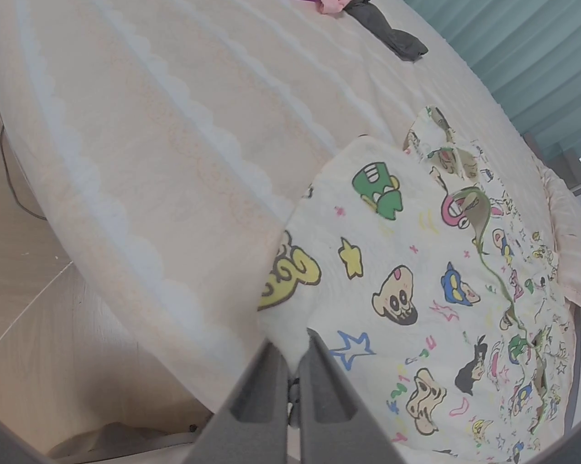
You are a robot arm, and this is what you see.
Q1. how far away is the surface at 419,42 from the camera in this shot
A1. around 353 mm

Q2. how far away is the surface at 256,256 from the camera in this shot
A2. around 125 mm

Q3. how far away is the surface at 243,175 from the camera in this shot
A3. around 136 mm

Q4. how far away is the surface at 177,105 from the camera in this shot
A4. around 131 mm

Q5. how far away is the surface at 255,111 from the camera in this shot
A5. around 155 mm

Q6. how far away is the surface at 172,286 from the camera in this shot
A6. around 107 mm

